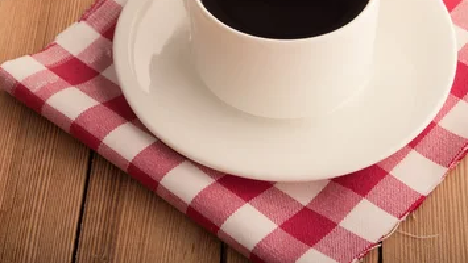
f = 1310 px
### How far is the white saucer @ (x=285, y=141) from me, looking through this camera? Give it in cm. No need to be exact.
about 54 cm

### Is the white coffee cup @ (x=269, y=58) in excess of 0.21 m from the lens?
yes

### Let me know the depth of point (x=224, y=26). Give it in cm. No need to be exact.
about 52 cm

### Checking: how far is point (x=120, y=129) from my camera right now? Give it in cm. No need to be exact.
about 57 cm

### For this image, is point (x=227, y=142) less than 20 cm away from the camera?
no

